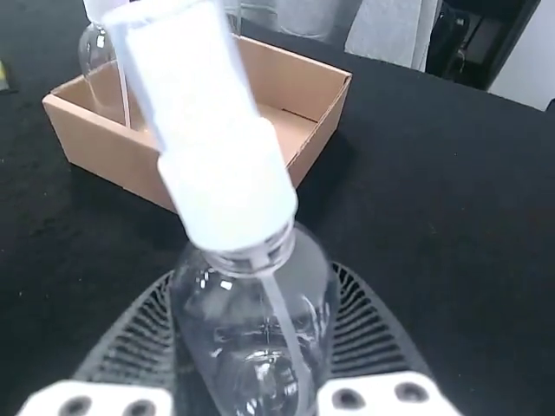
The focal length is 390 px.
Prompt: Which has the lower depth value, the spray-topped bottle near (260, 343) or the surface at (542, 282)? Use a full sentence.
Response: In the comparison between the spray-topped bottle near (260, 343) and the surface at (542, 282), the closer to the camera is the spray-topped bottle near (260, 343).

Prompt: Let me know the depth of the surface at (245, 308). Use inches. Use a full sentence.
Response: The estimated depth of the surface at (245, 308) from the camera is 3.8in.

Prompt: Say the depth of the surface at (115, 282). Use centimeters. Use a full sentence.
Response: The z-distance from the camera to the surface at (115, 282) is 22.0cm.

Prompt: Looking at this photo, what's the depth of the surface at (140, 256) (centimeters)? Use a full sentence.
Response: In this image, the depth of the surface at (140, 256) is roughly 23.3cm.

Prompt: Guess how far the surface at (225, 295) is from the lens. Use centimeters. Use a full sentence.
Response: Measured from the camera, the surface at (225, 295) is 9.8cm away.

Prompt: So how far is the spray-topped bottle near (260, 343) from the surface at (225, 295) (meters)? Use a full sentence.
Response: Going straight from the spray-topped bottle near (260, 343) to the surface at (225, 295) covers 0.016m.

